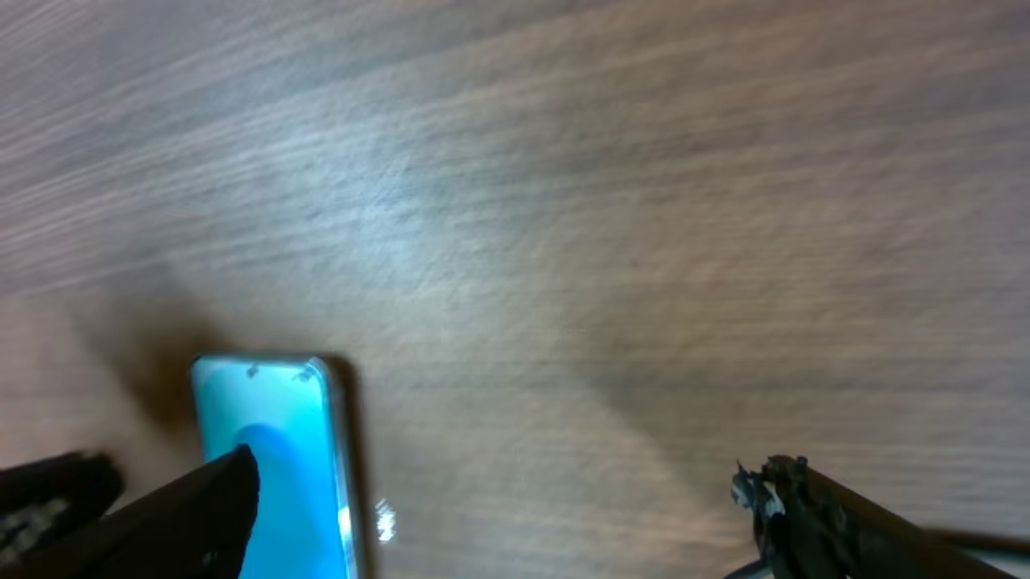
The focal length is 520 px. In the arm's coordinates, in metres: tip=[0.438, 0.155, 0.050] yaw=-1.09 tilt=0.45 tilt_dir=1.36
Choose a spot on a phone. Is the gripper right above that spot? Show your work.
Phone: at (269, 401)
Spot straight below the gripper: (584, 380)
Offset right in the picture ≈ -0.112 m
Offset up in the picture ≈ -0.020 m
Picture right, in the arm's axes = (cos(yaw), sin(yaw)) = (cos(-1.09), sin(-1.09)) = (0.462, -0.887)
Picture up, in the arm's axes = (-sin(yaw), cos(yaw)) = (0.887, 0.462)
Move = offset right * picture right + offset up * picture up = -0.112 * (0.462, -0.887) + (-0.020) * (0.887, 0.462) = (-0.069, 0.090) m
Target = tip + move = (0.438, 0.155) + (-0.069, 0.090) = (0.369, 0.245) m
Length of the move = sqrt((-0.069)^2 + 0.090^2) = 0.113 m
Lined up (within 0.02 m)? 0.113 >= 0.02, so no
